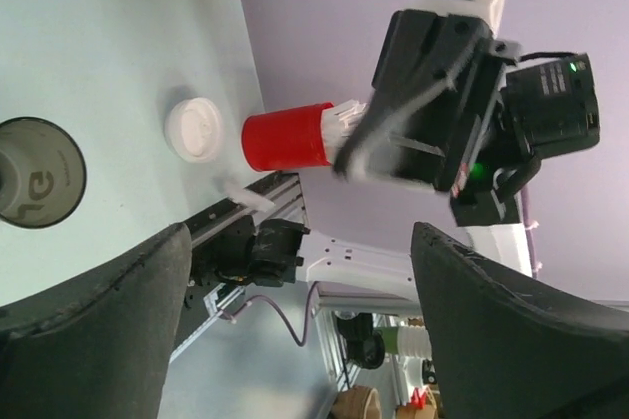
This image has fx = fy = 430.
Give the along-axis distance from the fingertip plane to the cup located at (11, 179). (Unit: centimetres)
17.3
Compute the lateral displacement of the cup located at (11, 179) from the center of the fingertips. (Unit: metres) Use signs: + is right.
-0.271
